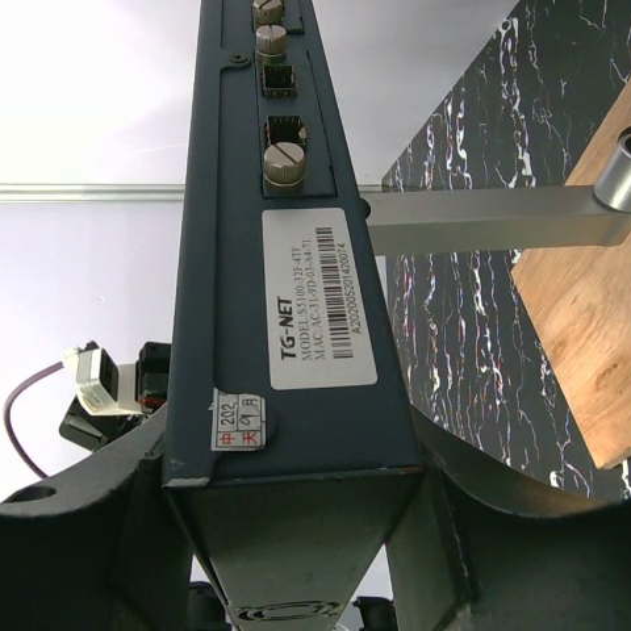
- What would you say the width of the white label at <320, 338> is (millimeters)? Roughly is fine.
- 19 mm.
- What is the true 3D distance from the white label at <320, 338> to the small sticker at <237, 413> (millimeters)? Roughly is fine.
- 23 mm.
